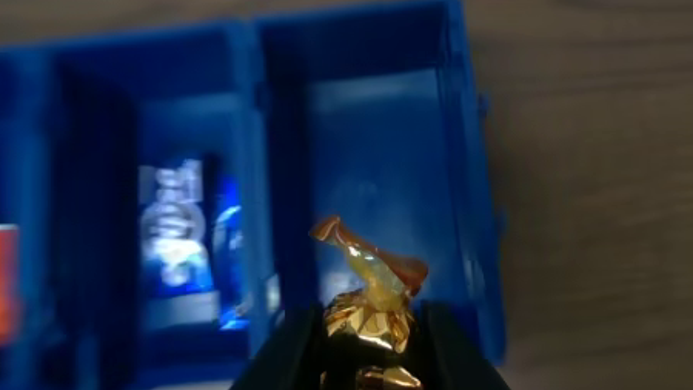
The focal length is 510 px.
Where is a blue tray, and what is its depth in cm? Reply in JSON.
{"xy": [324, 96], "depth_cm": 30.6}
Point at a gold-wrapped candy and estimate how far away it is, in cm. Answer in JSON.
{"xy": [371, 387], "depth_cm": 8.0}
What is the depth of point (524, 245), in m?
0.287
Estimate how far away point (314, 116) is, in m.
0.303
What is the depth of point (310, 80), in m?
0.302
